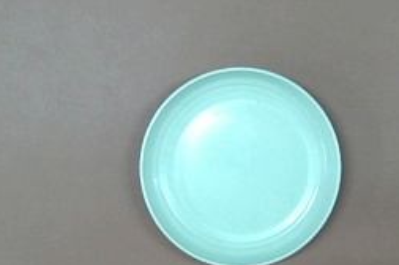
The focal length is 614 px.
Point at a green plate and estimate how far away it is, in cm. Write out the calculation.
Location: (242, 166)
Edges: (139, 168), (341, 168)
Size in the image = 341 - 139 = 202 px
Real size ≈ 20.1 cm
Distance = focal length · real size / size in the image = 614 · 20.1 / 202 = 61.1 cm
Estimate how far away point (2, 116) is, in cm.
63.4
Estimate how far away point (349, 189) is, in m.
0.629
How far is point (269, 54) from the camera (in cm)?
61.4
